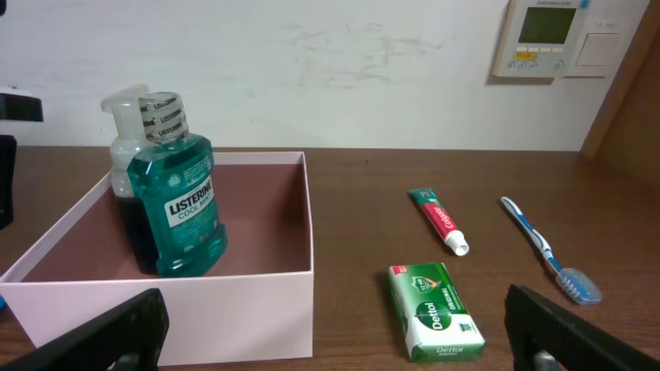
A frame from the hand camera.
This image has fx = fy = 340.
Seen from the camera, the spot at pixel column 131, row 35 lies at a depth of 51.8 centimetres.
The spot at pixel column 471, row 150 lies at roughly 64.8 centimetres from the camera.
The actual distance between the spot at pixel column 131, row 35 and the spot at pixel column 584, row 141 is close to 84.8 centimetres.
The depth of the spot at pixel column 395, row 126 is 62.3 centimetres.
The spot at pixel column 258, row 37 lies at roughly 53.2 centimetres from the camera.
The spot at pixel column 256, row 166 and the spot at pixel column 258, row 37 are 26.4 centimetres apart.
